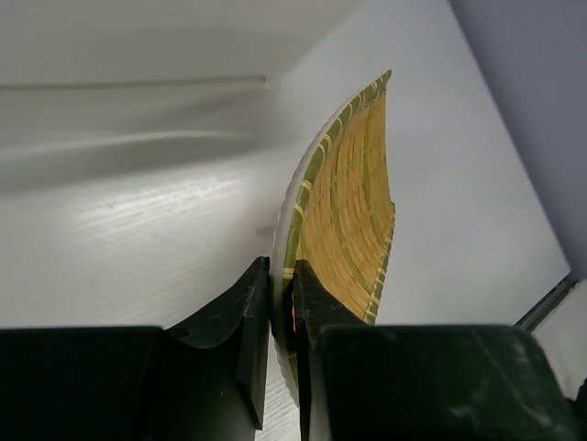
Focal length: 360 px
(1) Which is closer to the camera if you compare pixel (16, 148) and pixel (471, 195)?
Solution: pixel (16, 148)
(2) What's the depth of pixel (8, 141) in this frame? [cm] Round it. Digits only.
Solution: 24
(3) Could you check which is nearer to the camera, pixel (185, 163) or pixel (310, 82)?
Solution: pixel (185, 163)
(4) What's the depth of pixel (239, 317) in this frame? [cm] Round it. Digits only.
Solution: 9
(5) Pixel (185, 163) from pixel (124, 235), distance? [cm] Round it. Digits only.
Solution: 8
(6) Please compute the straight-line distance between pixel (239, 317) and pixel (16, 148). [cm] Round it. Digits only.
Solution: 25
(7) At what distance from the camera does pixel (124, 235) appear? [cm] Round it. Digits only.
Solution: 26
